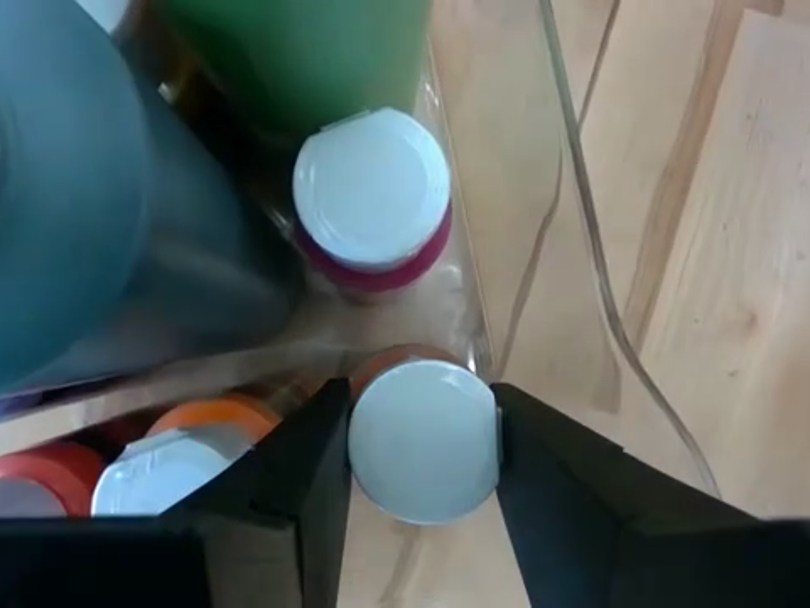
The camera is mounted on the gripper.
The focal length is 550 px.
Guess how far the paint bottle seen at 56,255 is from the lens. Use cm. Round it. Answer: Maybe 6 cm.
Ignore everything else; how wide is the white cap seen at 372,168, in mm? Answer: Probably around 26 mm.
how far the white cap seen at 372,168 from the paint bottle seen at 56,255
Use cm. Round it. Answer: Approximately 5 cm.
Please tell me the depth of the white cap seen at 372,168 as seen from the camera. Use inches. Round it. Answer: It's 4 in away.
